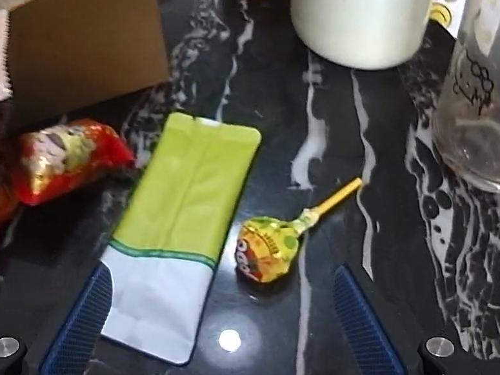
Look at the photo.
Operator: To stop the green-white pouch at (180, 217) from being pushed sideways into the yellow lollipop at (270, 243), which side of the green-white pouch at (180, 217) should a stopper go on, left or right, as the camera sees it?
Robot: right
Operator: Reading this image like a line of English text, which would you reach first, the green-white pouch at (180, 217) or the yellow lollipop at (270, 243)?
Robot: the green-white pouch
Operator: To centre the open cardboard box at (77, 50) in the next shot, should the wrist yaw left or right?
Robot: left
